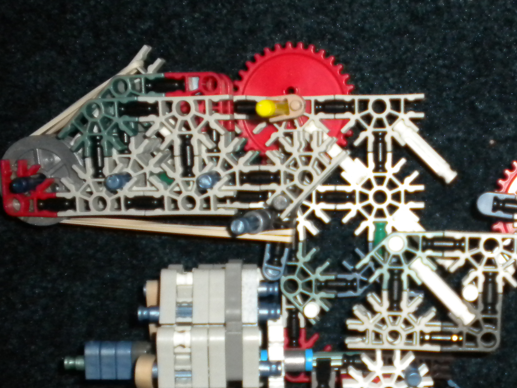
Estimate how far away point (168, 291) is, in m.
0.339
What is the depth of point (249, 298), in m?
0.338
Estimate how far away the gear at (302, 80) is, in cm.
36.7
